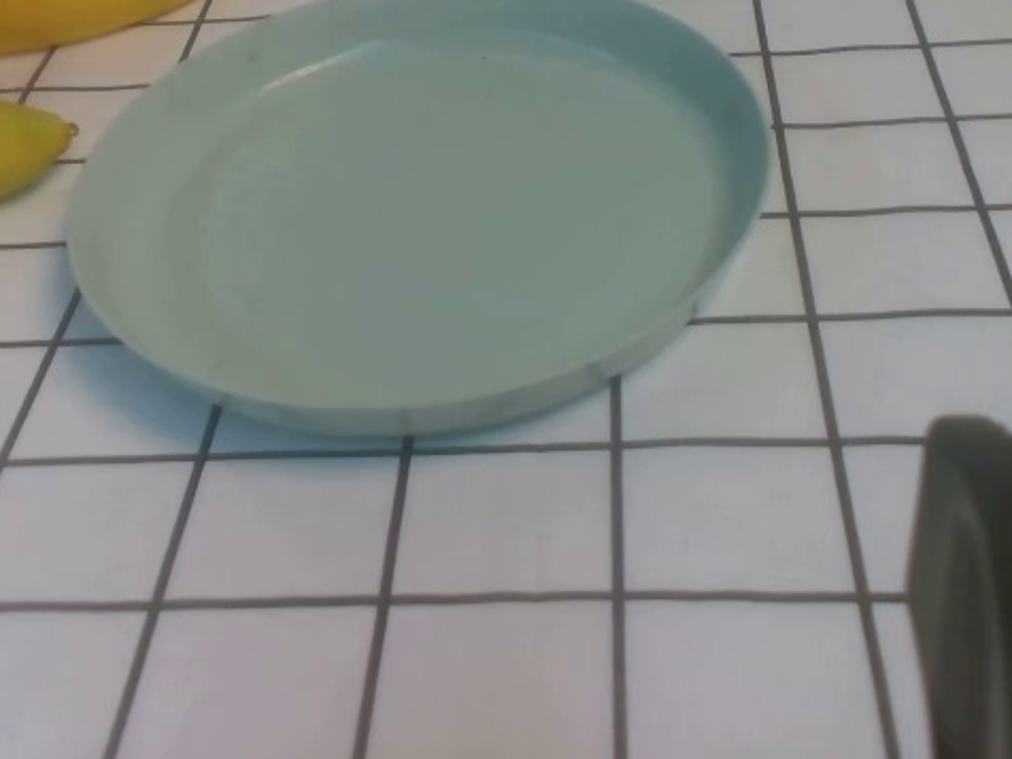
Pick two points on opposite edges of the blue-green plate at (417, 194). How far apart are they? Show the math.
True size ≈ 18.8 cm
Edge pixels: (69, 207), (762, 207)
Size in pixels = 762 - 69 = 693 px
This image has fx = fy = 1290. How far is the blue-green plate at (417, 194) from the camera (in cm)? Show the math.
Distance from the camera = focal length · true size / size in pixels = 1290 · 18.8 / 693 = 35.0 cm
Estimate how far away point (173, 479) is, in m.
0.304
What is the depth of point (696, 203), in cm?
35.9
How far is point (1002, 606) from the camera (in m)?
0.071
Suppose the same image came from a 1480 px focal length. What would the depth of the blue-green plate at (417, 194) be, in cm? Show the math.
Distance from the camera = focal length · true size / size in pixels = 1480 · 18.8 / 693 = 40.2 cm
